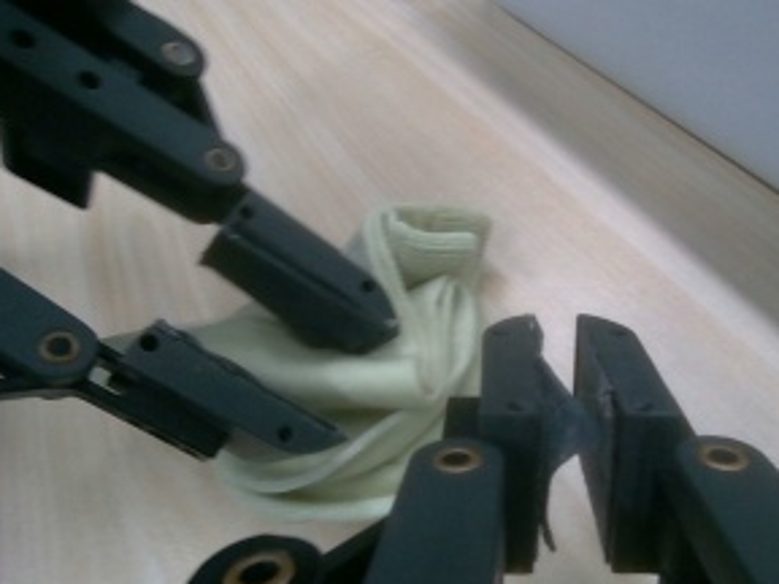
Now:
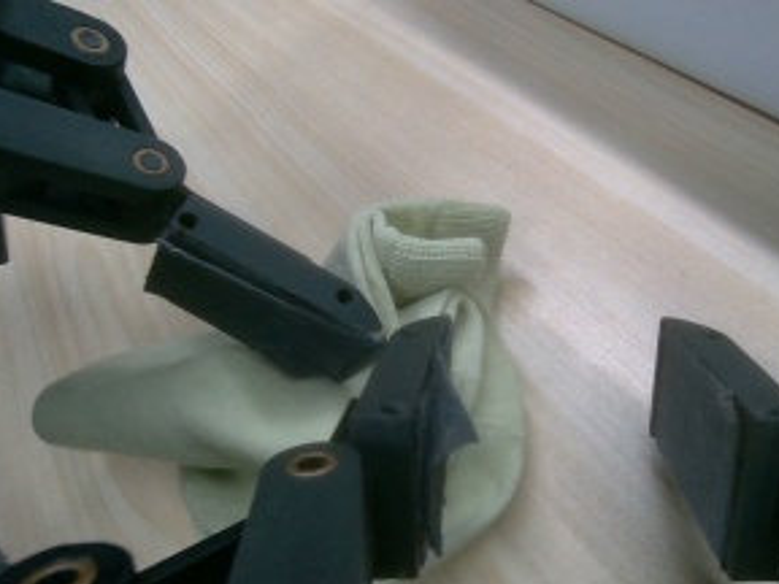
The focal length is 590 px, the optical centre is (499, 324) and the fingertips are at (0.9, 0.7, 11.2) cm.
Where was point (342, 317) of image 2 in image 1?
[364, 304]
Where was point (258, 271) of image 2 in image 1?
[299, 259]
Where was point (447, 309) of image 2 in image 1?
[446, 292]
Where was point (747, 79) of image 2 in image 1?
[717, 129]
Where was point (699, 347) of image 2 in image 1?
[601, 343]
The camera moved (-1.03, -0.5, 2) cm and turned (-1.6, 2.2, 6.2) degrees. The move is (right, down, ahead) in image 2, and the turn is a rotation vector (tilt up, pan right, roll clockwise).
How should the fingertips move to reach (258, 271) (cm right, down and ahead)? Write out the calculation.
In image 1: (299, 259)
Lens distortion: small
With the camera's turn undone = (299, 259) rotated by (1.6, -2.2, -6.2) degrees = (266, 265)
Disparity in x = 266 - 258 = 8 px, too small to triangulate
Depth by eye ≈ 8.8 cm
Right of the camera = (x - centre x) × depth / focal length = (258 - 499) × 8.8 / 590 = -3.6 cm
Down from the camera = (y - centre y) × depth / focal length = (271 - 324) × 8.8 / 590 = -0.8 cm
From the fingertips = (right, down, depth) - fingertips = (-3.6, -0.8, 8.8) - (0.9, 0.7, 11.2) = (-4.5, -1.5, -2.4) cm
Between the fingers? no
